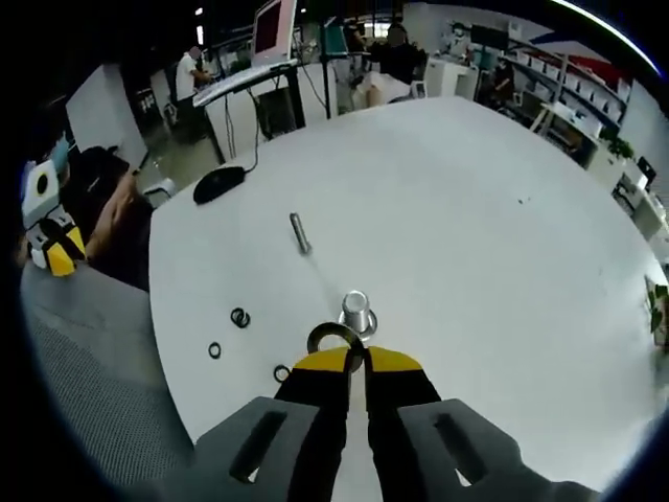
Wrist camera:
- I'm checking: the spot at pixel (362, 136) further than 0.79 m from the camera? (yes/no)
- No.
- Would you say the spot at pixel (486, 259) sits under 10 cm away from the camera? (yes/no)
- No.
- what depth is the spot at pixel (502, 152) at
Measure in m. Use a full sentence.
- Measured from the camera, the spot at pixel (502, 152) is 0.415 m away.
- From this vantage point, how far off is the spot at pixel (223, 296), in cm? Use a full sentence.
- From the lens, the spot at pixel (223, 296) is about 23.1 cm away.
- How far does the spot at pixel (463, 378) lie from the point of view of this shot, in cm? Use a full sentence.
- Along the camera's viewing axis, the spot at pixel (463, 378) is 16.6 cm out.
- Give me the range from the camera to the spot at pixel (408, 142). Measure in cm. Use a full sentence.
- The depth of the spot at pixel (408, 142) is 41.8 cm.
